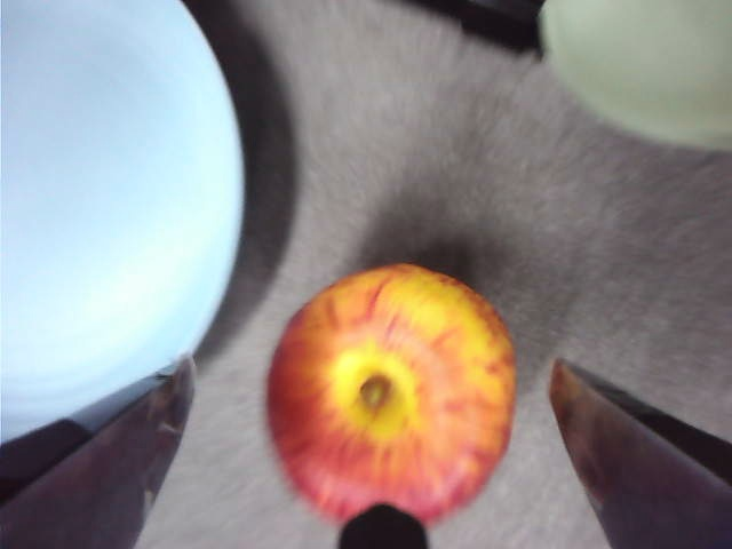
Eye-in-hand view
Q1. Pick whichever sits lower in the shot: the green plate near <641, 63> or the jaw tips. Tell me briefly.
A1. The jaw tips are lower in the shot.

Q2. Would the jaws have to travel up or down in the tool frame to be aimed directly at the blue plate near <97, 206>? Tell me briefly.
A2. Go up.

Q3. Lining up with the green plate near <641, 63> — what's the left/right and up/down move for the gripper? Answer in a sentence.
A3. Aligning the claw with the green plate near <641, 63> in the gripper frame takes 0.067 m right and 0.075 m up.

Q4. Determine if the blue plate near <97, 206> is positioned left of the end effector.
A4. Yes.

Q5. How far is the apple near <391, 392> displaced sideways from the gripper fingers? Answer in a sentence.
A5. I need to move sideways to line up with the apple near <391, 392>, and the move is 0.004 m right.

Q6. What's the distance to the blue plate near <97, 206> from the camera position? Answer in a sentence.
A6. By my estimate, the blue plate near <97, 206> is 0.199 m from the camera.

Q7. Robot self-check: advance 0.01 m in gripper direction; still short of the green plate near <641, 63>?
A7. Yes.

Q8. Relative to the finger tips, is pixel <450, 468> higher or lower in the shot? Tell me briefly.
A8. In the shot, pixel <450, 468> appears lower than the finger tips.

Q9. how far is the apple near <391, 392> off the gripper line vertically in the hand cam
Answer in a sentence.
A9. The tool-frame vertical offset from the gripper line to the apple near <391, 392> comes out to 0.002 m down.

